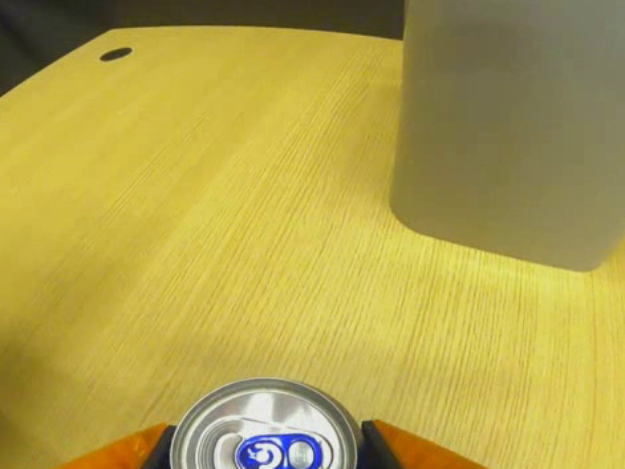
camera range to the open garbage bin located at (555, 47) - 158 millimetres
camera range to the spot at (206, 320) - 245 millimetres
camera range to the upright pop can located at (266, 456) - 111 millimetres
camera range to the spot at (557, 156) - 209 millimetres
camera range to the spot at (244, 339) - 236 millimetres
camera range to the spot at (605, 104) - 170 millimetres
